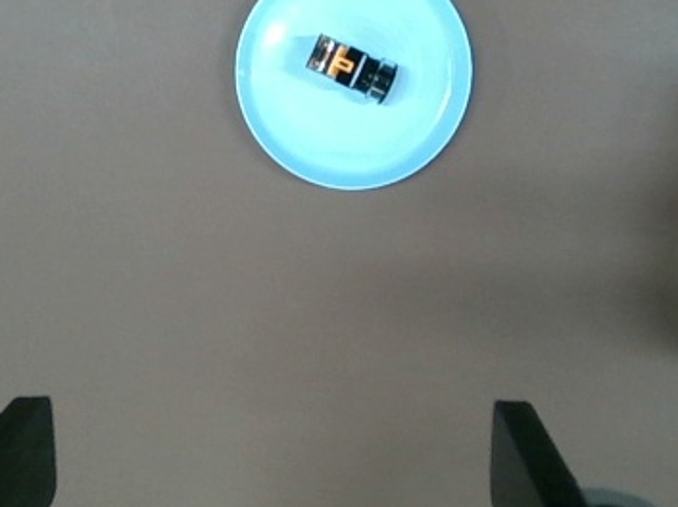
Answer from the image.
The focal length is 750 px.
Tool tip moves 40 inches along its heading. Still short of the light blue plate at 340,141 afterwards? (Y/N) N
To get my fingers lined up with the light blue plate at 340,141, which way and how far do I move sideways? Roughly 0.027 meters right for the light blue plate at 340,141.
